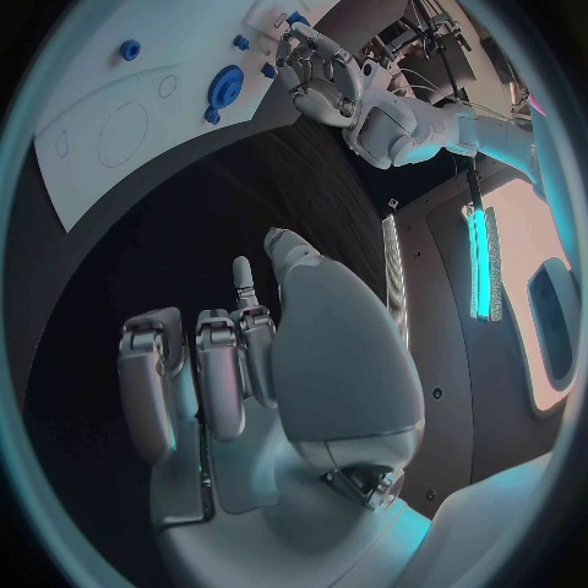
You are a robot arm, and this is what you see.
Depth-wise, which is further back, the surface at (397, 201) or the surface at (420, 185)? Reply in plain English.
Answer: The surface at (397, 201), by depth.
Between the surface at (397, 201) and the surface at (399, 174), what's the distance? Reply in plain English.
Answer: roughly 0.44 m
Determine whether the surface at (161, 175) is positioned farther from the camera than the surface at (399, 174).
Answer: no
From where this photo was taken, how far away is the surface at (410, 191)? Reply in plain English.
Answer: Roughly 2.22 m.
